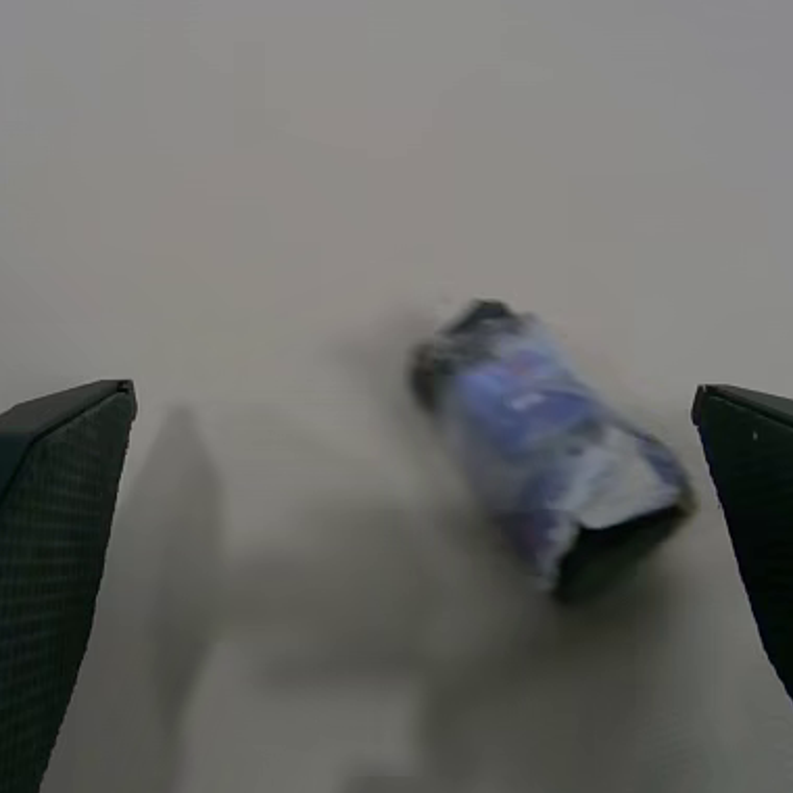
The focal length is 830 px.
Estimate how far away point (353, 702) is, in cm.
9.5
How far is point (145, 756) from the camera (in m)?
0.09
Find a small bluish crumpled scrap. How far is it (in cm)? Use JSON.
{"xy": [545, 447], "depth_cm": 9.2}
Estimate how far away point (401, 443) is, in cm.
11.1
